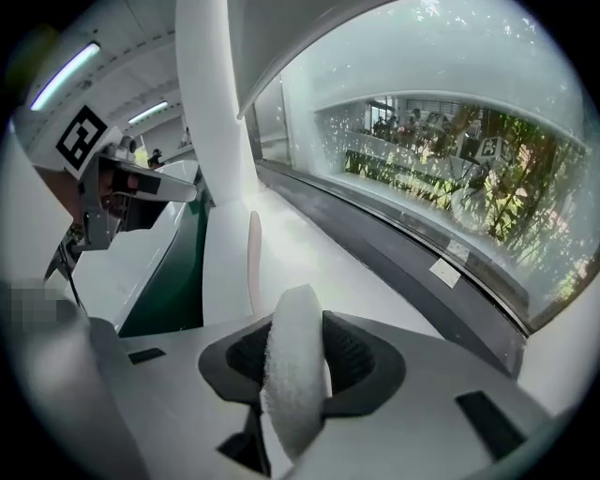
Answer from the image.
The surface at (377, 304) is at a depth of 18 cm.
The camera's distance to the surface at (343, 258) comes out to 26 cm.
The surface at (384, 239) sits 21 cm from the camera.
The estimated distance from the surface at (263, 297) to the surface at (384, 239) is 22 cm.
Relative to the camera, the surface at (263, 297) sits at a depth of 21 cm.
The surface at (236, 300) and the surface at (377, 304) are 22 cm apart.
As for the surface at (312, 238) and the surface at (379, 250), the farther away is the surface at (312, 238).
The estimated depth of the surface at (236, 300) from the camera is 21 cm.
